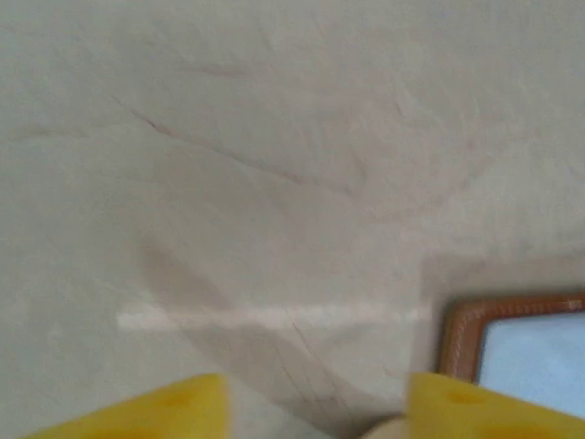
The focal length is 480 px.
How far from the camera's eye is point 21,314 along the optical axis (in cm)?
12.5

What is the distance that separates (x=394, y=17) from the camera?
0.403 feet

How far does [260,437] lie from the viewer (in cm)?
15.1

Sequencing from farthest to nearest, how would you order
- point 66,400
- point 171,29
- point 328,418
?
point 328,418, point 66,400, point 171,29

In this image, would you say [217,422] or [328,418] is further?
[328,418]

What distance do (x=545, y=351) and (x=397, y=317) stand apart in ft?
0.168

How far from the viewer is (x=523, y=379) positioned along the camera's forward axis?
6.08 inches

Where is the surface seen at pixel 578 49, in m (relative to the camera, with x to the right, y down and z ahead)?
(0.084, -0.050, 0.136)

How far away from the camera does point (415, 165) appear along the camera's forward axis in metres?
0.136

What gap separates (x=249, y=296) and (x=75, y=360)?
4.9 centimetres

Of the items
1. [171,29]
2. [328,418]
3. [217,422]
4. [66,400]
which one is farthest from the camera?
[328,418]

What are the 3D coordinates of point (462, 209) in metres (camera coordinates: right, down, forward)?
(0.051, -0.003, 0.143)

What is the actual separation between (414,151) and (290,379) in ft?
0.255

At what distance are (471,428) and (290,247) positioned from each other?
0.076 meters

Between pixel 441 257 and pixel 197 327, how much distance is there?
75 mm

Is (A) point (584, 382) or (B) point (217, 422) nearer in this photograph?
(B) point (217, 422)

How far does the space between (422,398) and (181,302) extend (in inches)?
2.98

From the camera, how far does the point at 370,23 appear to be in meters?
0.122

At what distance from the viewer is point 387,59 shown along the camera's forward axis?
0.412ft

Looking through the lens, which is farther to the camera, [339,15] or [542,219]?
[542,219]

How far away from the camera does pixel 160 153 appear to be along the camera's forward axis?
0.397 ft

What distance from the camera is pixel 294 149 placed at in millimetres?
127

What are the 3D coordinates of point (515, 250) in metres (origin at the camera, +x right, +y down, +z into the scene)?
(0.072, 0.010, 0.151)
